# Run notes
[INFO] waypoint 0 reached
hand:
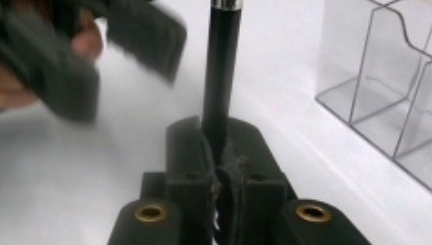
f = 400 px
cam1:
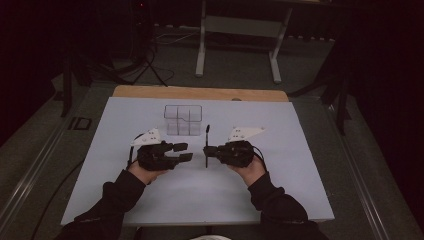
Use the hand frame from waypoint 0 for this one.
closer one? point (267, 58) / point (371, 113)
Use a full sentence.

In the comparison between point (267, 58) and point (371, 113), the closer to the camera is point (371, 113).

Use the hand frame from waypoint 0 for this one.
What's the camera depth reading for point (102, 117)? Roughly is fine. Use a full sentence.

Point (102, 117) is at a depth of 34 cm.

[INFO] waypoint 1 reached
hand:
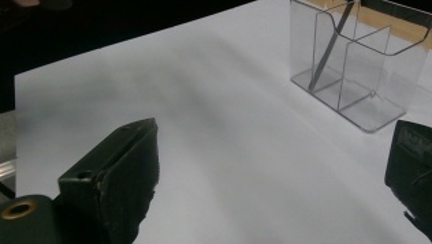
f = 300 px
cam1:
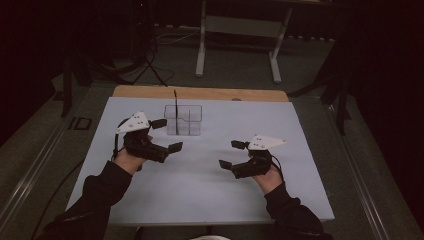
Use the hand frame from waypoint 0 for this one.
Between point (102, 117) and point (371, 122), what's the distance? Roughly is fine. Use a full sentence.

The vector from point (102, 117) to point (371, 122) has a length of 21 cm.

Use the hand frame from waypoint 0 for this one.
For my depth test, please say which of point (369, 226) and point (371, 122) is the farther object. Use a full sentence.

Between point (369, 226) and point (371, 122), the greater distance from the camera belongs to point (371, 122).

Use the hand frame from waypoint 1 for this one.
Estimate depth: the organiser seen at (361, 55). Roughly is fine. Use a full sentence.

The camera's distance to the organiser seen at (361, 55) comes out to 24 cm.

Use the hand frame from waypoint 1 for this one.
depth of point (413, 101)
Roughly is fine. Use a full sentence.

Point (413, 101) sits 30 cm from the camera.

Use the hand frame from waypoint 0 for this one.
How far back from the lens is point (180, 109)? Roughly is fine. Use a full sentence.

The camera's distance to point (180, 109) comes out to 34 cm.

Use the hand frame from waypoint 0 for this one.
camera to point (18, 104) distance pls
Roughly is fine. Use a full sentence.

Point (18, 104) is at a depth of 22 cm.

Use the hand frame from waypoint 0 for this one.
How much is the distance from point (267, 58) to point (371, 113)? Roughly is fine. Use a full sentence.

The distance separating point (267, 58) and point (371, 113) is roughly 13 cm.

